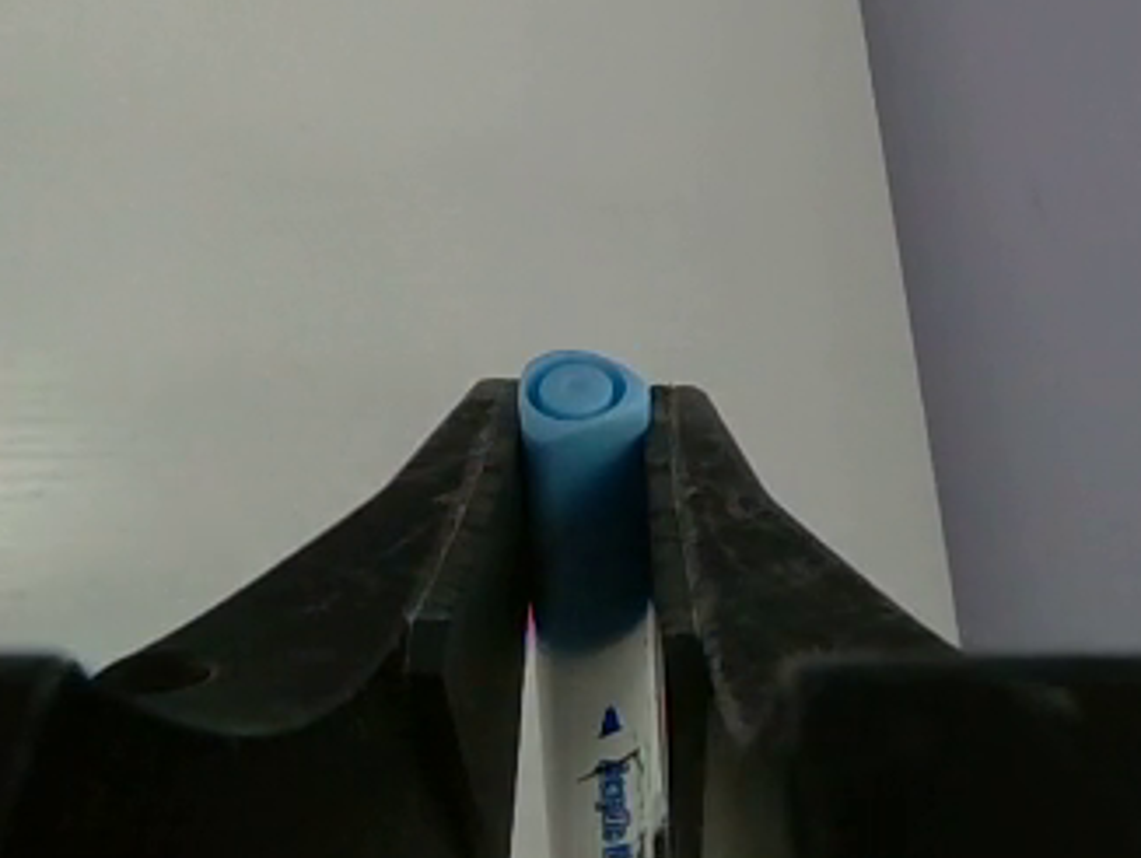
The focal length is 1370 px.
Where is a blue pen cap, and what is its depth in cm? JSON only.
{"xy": [582, 404], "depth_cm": 13.1}
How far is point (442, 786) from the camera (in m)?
0.080
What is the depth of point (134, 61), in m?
0.395
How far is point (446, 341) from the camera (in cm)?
47.8
